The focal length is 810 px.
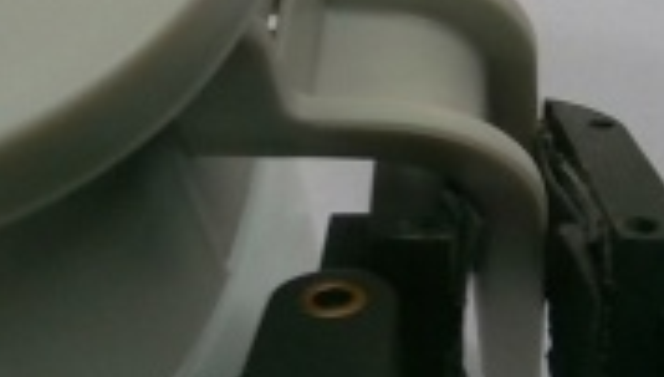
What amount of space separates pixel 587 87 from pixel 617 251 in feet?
0.396

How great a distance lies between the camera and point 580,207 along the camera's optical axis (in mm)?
86

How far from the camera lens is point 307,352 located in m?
0.066

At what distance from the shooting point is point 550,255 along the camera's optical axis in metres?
0.086

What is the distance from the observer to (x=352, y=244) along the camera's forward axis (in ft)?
0.267

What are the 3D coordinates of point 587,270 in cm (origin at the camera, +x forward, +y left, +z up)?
(7.8, -2.5, -0.8)

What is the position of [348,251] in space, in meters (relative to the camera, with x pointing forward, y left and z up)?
(0.081, -0.002, -0.006)

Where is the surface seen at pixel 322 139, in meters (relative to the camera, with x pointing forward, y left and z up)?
(0.079, 0.001, 0.005)

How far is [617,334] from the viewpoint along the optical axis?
75 millimetres

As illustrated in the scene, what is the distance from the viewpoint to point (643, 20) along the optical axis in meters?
0.194

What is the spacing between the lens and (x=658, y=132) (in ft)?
0.577

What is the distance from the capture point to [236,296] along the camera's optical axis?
0.163m

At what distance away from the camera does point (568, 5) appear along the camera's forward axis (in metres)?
0.200
